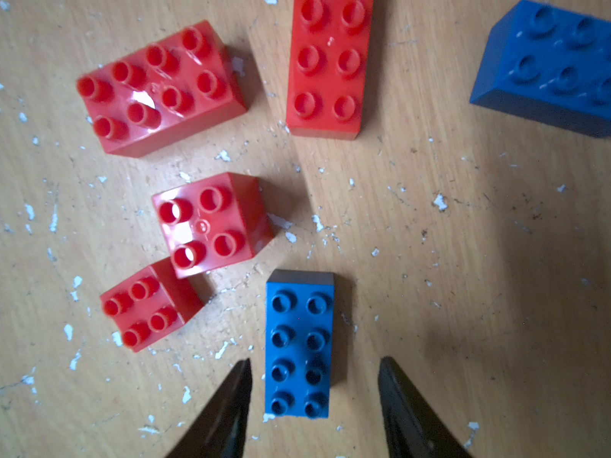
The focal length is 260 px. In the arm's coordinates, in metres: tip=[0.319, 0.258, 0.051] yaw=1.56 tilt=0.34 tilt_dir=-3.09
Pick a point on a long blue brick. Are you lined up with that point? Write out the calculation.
Long blue brick: at (574, 72)
Where the gripper would land: (310, 343)
Gap right in the picture ≈ 0.098 m
Gap up in the picture ≈ 0.105 m
Picture right, in the arm's axes = (cos(yaw), sin(yaw)) = (cos(1.56), sin(1.56)) = (0.011, 1.000)
Picture up, in the arm's axes = (-sin(yaw), cos(yaw)) = (-1.000, 0.011)
Move = gap right × picture right + gap up × picture up = 0.098 × (0.011, 1.000) + 0.105 × (-1.000, 0.011) = (-0.104, 0.099) m
New position = tip + move = (0.319, 0.258) + (-0.104, 0.099) = (0.215, 0.357) m
Length of the move = √((-0.104)² + 0.099²) = 0.144 m
Lined up (within 0.02 m)? 0.144 ≥ 0.02, so no
